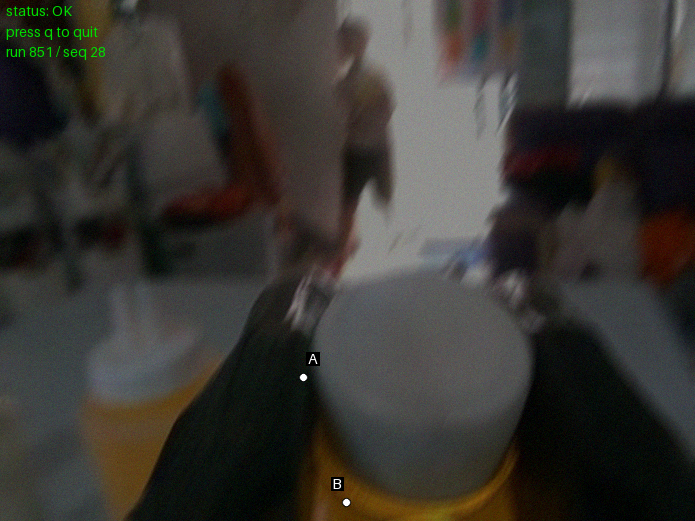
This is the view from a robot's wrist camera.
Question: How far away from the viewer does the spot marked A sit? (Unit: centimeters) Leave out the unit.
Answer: 6.5

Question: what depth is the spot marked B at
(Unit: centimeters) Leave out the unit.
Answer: 7.1

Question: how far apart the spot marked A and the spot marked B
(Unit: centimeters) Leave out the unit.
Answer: 2.0

